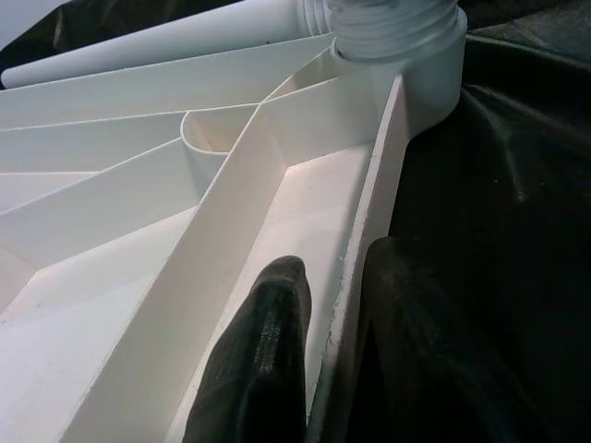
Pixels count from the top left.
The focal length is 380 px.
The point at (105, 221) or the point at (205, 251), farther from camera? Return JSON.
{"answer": "point at (105, 221)"}

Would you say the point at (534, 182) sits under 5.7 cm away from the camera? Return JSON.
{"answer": false}

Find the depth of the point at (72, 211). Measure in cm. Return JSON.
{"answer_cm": 19.3}

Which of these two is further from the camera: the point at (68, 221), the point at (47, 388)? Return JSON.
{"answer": "point at (68, 221)"}

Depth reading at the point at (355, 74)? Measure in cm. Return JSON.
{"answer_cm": 16.9}

